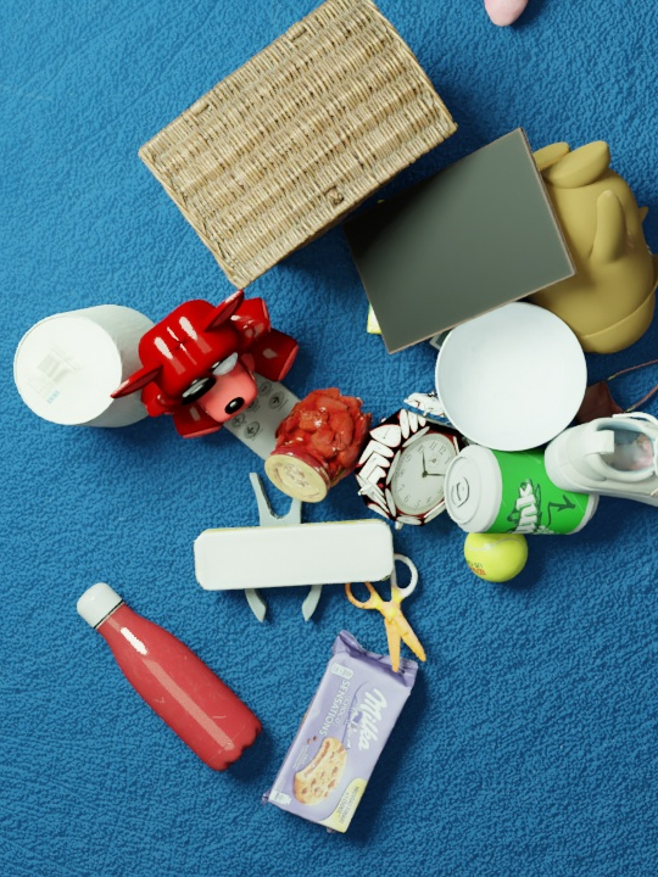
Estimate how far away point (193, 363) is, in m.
1.025
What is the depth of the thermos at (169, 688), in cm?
119.9
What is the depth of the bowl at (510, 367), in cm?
111.5
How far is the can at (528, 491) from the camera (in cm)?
112.5
